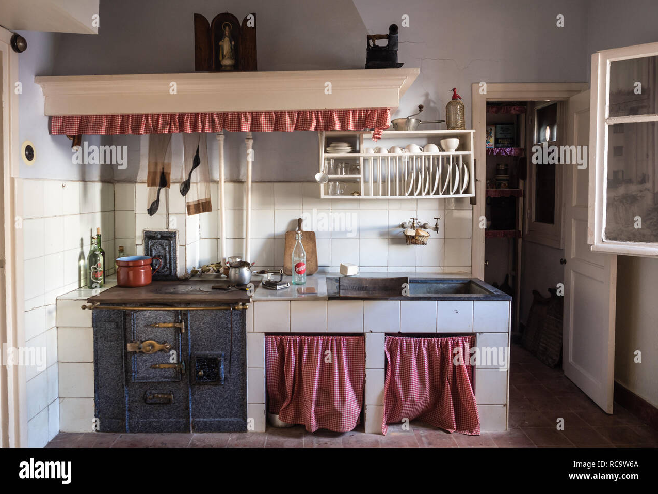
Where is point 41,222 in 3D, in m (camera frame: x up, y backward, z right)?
(0.14, -2.75, -1.62)

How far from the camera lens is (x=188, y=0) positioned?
3470 mm

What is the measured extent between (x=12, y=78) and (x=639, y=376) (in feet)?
13.3

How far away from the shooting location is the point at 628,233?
2.98m

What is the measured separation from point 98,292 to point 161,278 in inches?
17.5

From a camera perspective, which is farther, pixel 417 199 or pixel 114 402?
pixel 417 199

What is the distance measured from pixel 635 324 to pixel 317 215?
7.36ft

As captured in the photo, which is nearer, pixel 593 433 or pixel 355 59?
pixel 593 433

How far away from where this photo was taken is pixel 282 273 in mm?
3490

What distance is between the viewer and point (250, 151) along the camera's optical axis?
3486 mm

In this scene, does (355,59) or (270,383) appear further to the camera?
(355,59)

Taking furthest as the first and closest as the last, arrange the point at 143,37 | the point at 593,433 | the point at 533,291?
the point at 533,291 > the point at 143,37 > the point at 593,433

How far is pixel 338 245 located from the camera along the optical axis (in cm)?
365

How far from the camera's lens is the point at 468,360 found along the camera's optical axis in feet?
9.46

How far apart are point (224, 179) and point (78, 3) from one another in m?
1.45

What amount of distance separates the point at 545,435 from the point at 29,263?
3078mm

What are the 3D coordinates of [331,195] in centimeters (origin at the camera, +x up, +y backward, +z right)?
(37, -344, 2)

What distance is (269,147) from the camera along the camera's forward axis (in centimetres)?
359

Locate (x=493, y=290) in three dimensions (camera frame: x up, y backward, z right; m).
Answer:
(-0.27, -3.04, 1.02)

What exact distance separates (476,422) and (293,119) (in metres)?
2.10

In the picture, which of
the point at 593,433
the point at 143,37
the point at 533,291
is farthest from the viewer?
the point at 533,291

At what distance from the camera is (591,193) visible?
2.96 metres

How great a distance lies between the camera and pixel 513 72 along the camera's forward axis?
3.53 m
